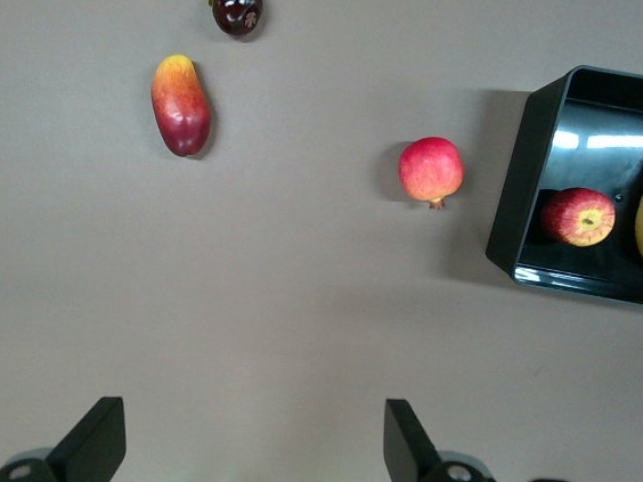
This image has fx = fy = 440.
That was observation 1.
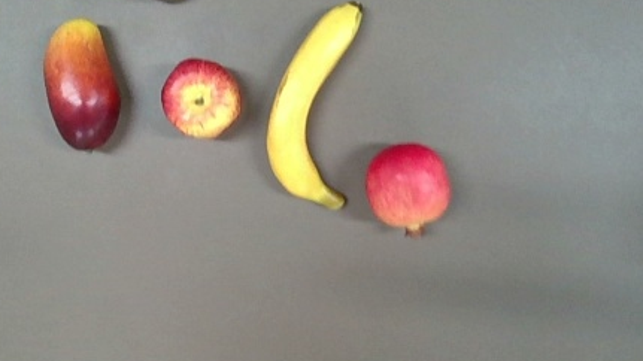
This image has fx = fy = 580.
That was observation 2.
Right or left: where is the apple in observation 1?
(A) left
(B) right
(B)

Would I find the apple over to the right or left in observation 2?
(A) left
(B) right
(A)

